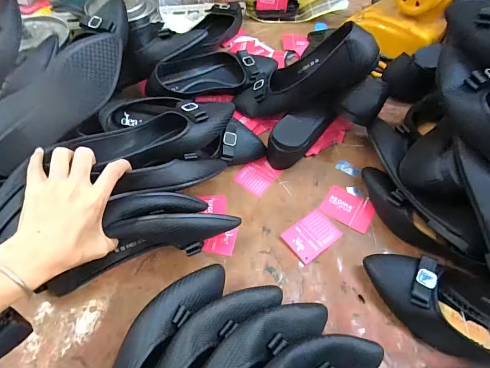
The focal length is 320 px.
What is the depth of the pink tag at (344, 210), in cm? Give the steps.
Edges: (326, 195), (371, 220)
Actual span parallel to the image plane ≈ 7.9 cm
Span in the image = √((371 − 326)² + (220 − 195)²) = 51 px
Distance = focal length × actual span ÷ span in the image = 320 × 7.9 ÷ 51 = 49.6 cm
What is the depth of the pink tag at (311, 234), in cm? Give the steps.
Edges: (292, 251), (329, 220)
Actual span parallel to the image plane ≈ 7.0 cm
Span in the image = √((329 − 292)² + (251 − 220)²) = 48 px
Distance = focal length × actual span ÷ span in the image = 320 × 7.0 ÷ 48 = 46.7 cm
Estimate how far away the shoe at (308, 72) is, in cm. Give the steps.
Edges: (248, 117), (373, 36)
Actual span parallel to the image plane ≈ 24.6 cm
Span in the image = √((373 − 248)² + (117 − 36)²) = 149 px
Distance = focal length × actual span ÷ span in the image = 320 × 24.6 ÷ 149 = 52.8 cm
